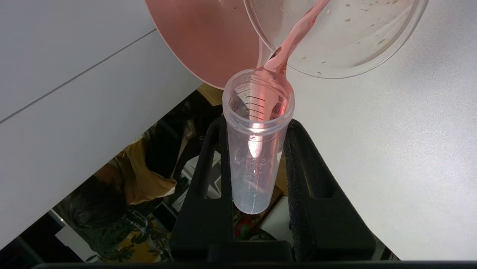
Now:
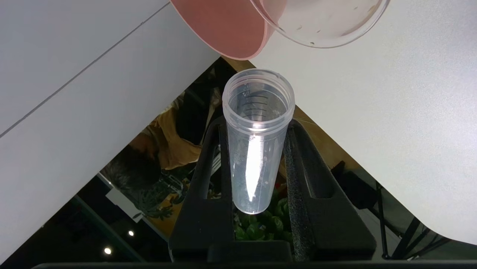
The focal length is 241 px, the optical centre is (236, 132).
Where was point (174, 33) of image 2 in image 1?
[154, 62]
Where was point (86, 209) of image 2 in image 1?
[27, 252]
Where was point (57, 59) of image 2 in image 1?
[20, 78]
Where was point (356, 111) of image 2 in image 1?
[340, 147]
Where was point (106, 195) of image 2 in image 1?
[56, 234]
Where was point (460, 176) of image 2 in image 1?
[441, 212]
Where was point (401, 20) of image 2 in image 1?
[387, 61]
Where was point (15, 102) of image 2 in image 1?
out of view
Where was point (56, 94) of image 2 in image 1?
[12, 117]
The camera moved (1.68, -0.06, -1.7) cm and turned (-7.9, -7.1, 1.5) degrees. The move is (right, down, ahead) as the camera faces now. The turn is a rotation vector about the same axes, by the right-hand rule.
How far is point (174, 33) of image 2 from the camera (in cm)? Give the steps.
In image 1: (154, 62)
Lens distortion: small
Without the rotation = (154, 62) rotated by (7.9, 7.1, -1.5) degrees = (181, 29)
Shift in x = 181 - 174 = 7 px, too small to triangulate
Depth ≈ 50.5 cm
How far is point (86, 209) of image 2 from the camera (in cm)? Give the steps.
In image 1: (27, 252)
Lens distortion: small
Without the rotation = (27, 252) rotated by (7.9, 7.1, -1.5) degrees = (86, 209)
Shift in x = 86 - 86 = 0 px, too small to triangulate
Depth ≈ 311.0 cm
